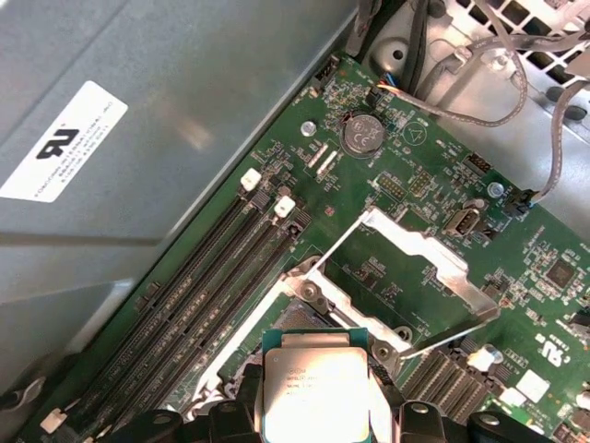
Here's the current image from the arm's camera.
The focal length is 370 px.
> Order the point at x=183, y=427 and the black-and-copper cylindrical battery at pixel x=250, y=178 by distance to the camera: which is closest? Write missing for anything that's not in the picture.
missing
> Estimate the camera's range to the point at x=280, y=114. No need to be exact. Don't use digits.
Nineteen centimetres
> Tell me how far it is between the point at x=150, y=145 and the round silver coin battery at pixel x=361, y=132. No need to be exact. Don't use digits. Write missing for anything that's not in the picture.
Eleven centimetres
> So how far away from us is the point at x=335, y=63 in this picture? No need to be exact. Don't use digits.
Eighteen centimetres
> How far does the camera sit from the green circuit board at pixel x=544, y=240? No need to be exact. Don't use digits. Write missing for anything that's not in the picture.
Eighteen centimetres
